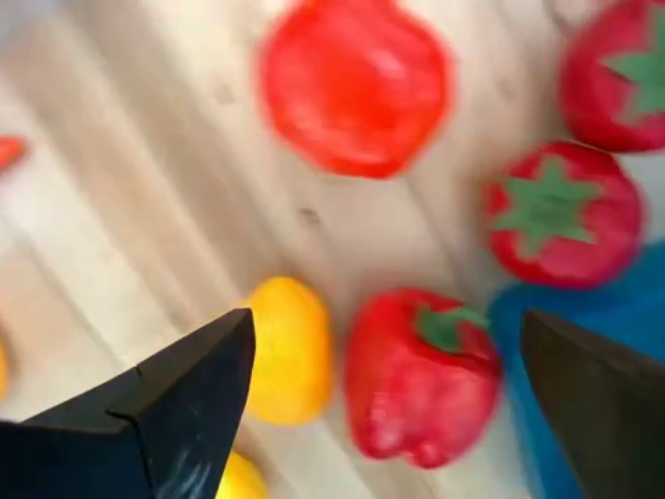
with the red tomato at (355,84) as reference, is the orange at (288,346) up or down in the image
Down.
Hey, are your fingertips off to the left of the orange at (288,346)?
No.
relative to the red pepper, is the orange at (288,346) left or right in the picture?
Left.
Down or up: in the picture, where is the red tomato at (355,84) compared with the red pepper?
Up.
